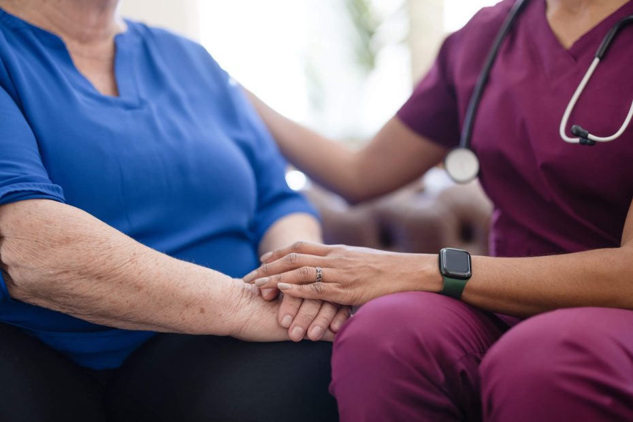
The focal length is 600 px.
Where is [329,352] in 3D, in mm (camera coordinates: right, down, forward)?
(20, 222, 948)

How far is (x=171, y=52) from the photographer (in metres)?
1.22

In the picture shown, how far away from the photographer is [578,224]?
1.00m

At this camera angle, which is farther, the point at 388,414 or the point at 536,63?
the point at 536,63

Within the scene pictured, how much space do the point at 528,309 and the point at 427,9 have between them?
1881 millimetres

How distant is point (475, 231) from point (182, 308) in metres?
0.92

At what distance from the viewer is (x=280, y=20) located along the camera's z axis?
100 inches

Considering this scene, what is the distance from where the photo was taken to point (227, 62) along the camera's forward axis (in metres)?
2.45

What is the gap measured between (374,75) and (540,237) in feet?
5.58

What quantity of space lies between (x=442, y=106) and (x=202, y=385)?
2.41 ft

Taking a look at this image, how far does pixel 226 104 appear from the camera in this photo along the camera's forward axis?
124 cm

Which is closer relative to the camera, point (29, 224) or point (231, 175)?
point (29, 224)

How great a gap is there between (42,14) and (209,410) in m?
0.71

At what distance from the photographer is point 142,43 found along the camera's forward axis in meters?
1.19

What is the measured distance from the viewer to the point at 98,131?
0.96 m

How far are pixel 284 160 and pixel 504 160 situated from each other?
507mm

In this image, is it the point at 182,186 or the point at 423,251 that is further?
the point at 423,251

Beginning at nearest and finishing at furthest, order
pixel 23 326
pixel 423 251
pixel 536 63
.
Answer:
1. pixel 23 326
2. pixel 536 63
3. pixel 423 251

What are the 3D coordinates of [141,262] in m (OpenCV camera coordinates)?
(-0.25, 0.07, 0.87)

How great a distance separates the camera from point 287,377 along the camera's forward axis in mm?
890

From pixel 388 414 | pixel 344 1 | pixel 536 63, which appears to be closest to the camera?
pixel 388 414

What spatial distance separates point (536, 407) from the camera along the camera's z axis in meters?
0.66

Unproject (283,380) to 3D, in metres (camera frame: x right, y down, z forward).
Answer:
(-0.05, 0.25, 0.88)
